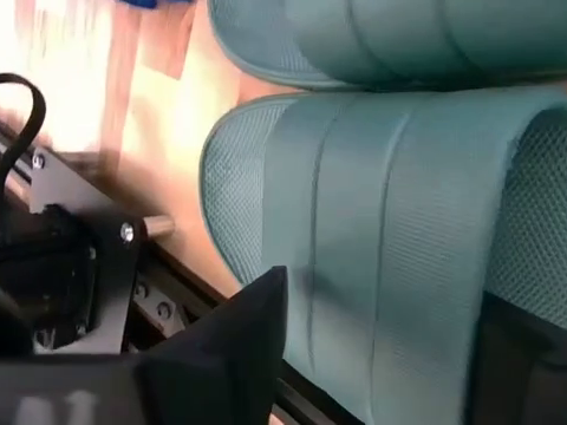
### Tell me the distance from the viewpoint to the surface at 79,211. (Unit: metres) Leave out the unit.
0.243

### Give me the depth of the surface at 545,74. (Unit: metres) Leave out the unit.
0.092

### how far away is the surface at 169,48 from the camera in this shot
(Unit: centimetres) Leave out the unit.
21.3

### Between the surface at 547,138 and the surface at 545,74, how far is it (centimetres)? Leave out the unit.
1.6

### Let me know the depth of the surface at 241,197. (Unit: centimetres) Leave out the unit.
14.7

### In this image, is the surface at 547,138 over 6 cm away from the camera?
Yes.

